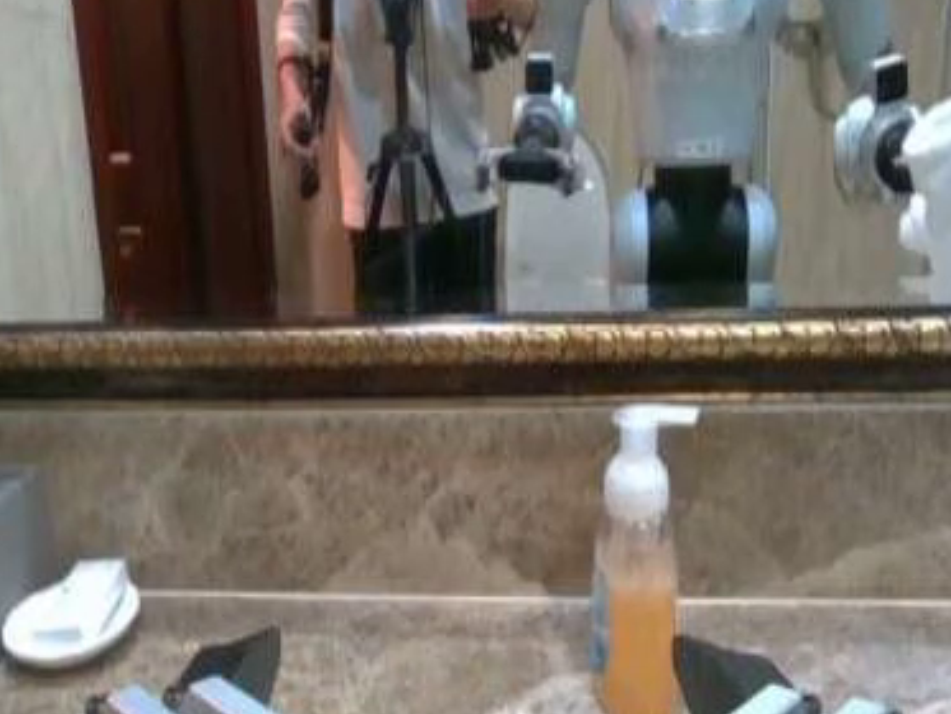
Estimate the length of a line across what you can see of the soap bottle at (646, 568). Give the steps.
Physical span ≈ 4.9 cm
Opposite edges: (596, 565), (674, 571)
Span in pixels = √((674 − 596)² + (571 − 565)²) = 78 px
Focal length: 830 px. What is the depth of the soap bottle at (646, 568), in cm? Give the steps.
Depth = focal length × physical span ÷ span in pixels = 830 × 4.9 ÷ 78 = 52.1 cm
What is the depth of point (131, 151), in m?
1.941
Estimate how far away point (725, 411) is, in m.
0.615
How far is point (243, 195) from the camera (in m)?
1.989
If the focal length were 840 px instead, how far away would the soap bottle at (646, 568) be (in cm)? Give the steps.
Depth = focal length × physical span ÷ span in pixels = 840 × 4.9 ÷ 78 = 52.8 cm
